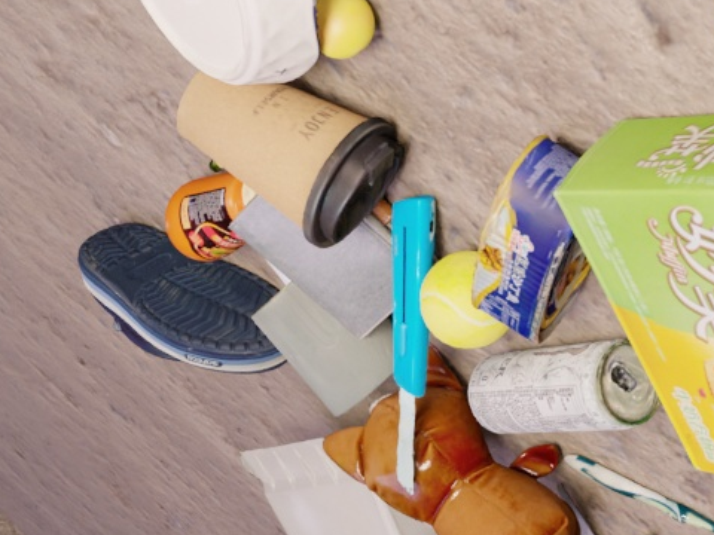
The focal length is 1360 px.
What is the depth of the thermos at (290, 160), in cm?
88.9
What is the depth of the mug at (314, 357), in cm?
108.0
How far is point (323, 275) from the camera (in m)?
0.961
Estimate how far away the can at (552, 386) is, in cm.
91.6
